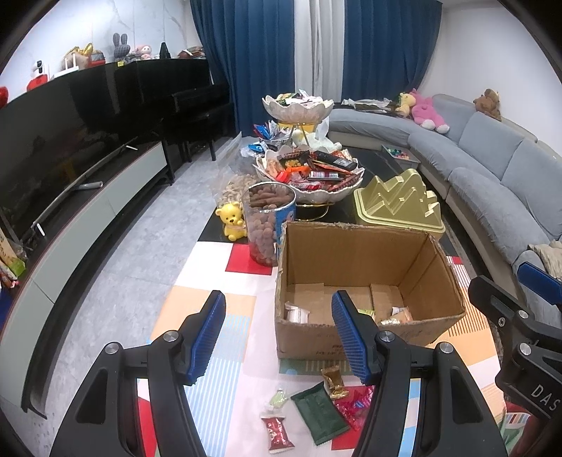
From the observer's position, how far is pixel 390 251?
0.31 meters

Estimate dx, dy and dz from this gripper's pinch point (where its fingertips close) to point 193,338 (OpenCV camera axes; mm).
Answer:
(-34, 5, -56)

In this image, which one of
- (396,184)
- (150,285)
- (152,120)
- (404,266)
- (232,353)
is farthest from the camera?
(152,120)

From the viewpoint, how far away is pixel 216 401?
0.798ft

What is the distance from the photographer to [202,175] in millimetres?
1701

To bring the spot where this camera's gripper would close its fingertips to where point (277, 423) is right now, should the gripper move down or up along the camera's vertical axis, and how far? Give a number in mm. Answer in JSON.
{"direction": "down", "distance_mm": 210}

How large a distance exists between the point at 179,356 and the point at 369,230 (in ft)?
0.93

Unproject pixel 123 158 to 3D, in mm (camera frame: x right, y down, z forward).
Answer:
(-1097, -574, 1163)

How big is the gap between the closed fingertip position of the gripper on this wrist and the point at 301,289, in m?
0.26

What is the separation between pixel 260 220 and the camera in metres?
0.36

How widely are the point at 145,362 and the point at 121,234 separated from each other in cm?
148.7

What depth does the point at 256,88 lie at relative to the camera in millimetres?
2040

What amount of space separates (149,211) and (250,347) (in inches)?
55.23

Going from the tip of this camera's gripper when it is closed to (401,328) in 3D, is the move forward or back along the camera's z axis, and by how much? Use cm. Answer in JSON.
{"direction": "forward", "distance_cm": 5.5}

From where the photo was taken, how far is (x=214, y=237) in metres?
0.51

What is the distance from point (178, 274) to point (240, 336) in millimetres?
739

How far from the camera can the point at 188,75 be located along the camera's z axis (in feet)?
5.39

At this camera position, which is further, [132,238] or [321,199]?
[132,238]

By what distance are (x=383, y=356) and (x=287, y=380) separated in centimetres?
26.6

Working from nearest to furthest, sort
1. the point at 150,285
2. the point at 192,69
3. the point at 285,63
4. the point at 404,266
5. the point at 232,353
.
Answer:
the point at 232,353
the point at 404,266
the point at 150,285
the point at 192,69
the point at 285,63

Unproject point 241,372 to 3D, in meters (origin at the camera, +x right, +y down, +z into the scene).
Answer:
(-0.057, 0.203, 0.283)

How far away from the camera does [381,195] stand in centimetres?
37.8

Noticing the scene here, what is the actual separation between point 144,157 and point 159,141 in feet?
0.83

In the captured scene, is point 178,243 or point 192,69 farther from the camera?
point 192,69

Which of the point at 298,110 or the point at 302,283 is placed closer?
the point at 302,283

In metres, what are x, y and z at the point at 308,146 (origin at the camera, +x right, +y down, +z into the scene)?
(0.101, -0.312, 0.674)

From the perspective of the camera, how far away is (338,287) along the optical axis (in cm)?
38.2
